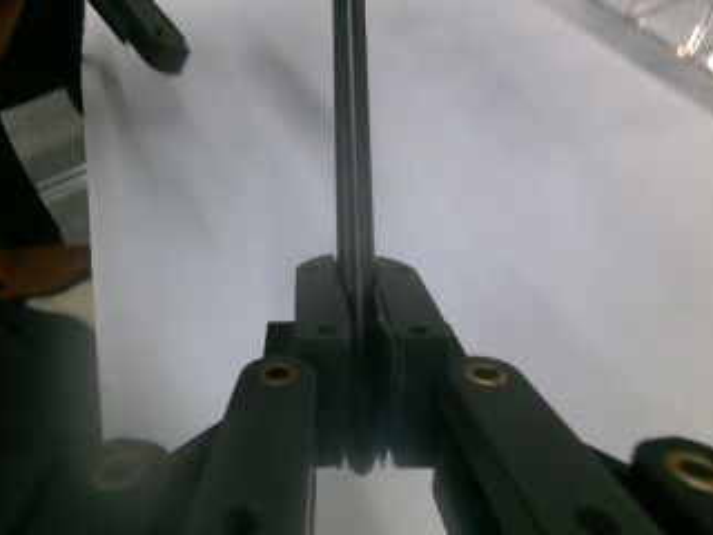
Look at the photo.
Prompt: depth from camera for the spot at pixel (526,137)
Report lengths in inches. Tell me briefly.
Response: The camera is separated from the spot at pixel (526,137) by 9.5 inches.

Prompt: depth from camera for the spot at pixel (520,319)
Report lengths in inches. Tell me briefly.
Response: The camera is separated from the spot at pixel (520,319) by 7.5 inches.

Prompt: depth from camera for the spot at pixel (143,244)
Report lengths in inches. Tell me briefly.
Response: The camera is separated from the spot at pixel (143,244) by 9.2 inches.

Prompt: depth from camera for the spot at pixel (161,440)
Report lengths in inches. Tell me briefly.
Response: The camera is separated from the spot at pixel (161,440) by 7.0 inches.

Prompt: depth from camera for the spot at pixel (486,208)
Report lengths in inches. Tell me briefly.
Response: The camera is separated from the spot at pixel (486,208) by 8.7 inches.

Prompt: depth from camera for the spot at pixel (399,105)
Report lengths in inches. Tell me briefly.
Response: The camera is separated from the spot at pixel (399,105) by 10.5 inches.

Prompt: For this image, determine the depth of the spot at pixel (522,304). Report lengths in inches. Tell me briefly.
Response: From the lens, the spot at pixel (522,304) is about 7.7 inches away.

